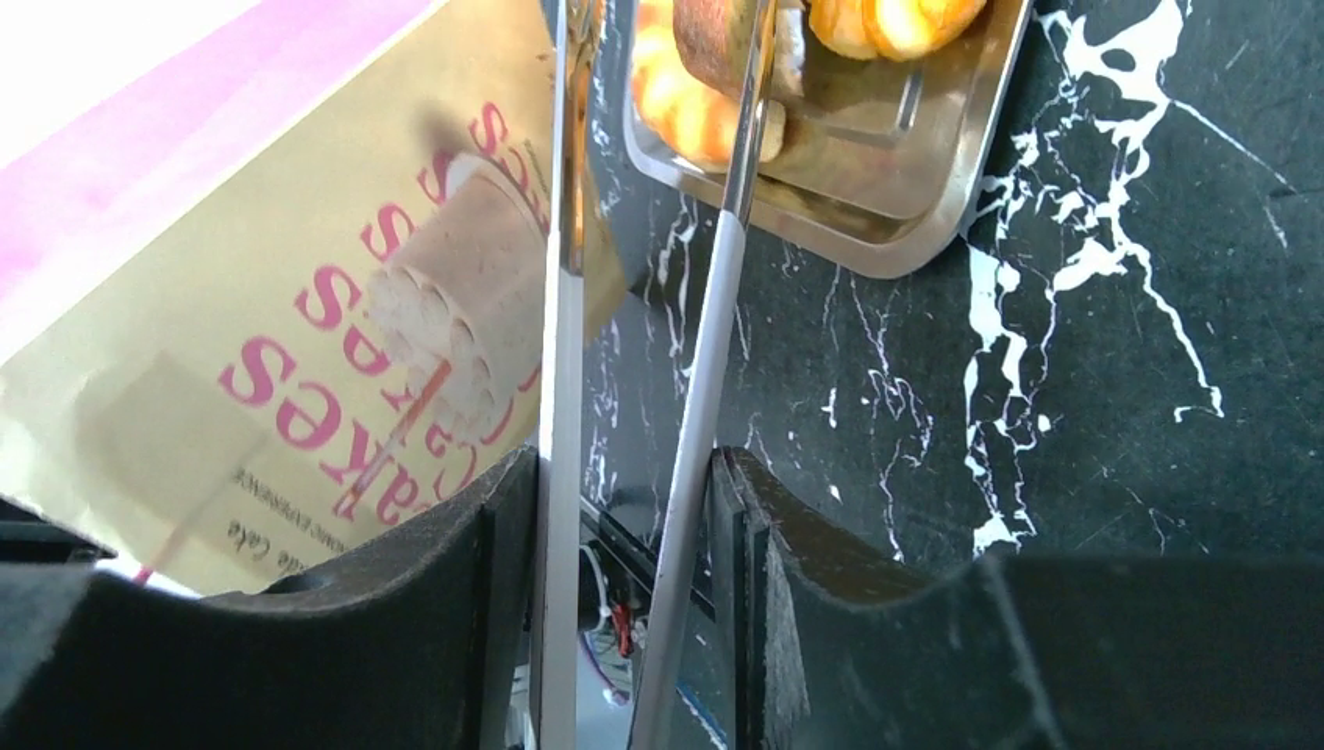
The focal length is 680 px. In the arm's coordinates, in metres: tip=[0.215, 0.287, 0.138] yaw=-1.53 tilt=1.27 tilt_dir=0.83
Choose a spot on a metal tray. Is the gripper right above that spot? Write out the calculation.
Metal tray: at (867, 188)
Spot straight below the gripper: (1007, 416)
Offset right in the picture ≈ -0.061 m
Offset up in the picture ≈ 0.074 m
Picture right, in the arm's axes = (cos(yaw), sin(yaw)) = (cos(-1.53), sin(-1.53)) = (0.041, -0.999)
Picture up, in the arm's axes = (-sin(yaw), cos(yaw)) = (0.999, 0.041)
Move = offset right × picture right + offset up × picture up = -0.061 × (0.041, -0.999) + 0.074 × (0.999, 0.041) = (0.071, 0.064) m
Target = tip + move = (0.215, 0.287) + (0.071, 0.064) = (0.286, 0.351) m
Length of the move = √(0.071² + 0.064²) = 0.096 m
Lined up (within 0.02 m)? 0.096 ≥ 0.02, so no
